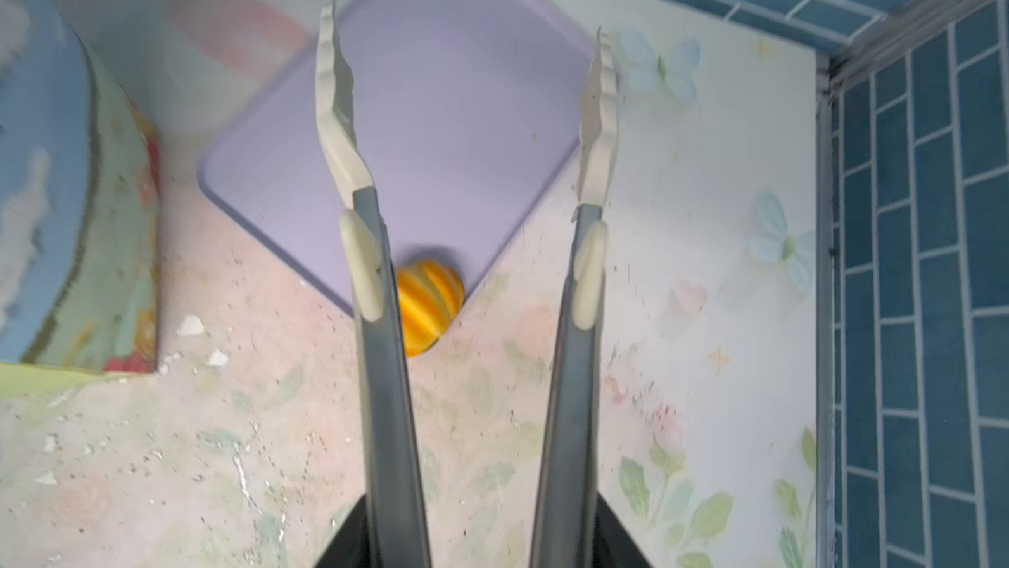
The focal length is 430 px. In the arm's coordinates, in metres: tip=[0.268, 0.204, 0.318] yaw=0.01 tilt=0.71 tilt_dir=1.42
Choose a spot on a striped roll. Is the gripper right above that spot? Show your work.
Striped roll: at (427, 283)
Spot straight below the gripper: (423, 408)
Gap right in the image ≈ 0.000 m
Gap up in the image ≈ 0.096 m
Image right, in the arm's axes = (cos(yaw), sin(yaw)) = (cos(0.01), sin(0.01)) = (1.000, 0.010)
Image up, in the arm's axes = (-sin(yaw), cos(yaw)) = (-0.010, 1.000)
Move = gap right × image right + gap up × image up = 0.000 × (1.000, 0.010) + 0.096 × (-0.010, 1.000) = (-0.001, 0.096) m
New position = tip + move = (0.268, 0.204) + (-0.001, 0.096) = (0.267, 0.300) m
Distance to move = √((-0.001)² + 0.096²) = 0.096 m
Lined up (within 0.02 m)? 0.096 ≥ 0.02, so no
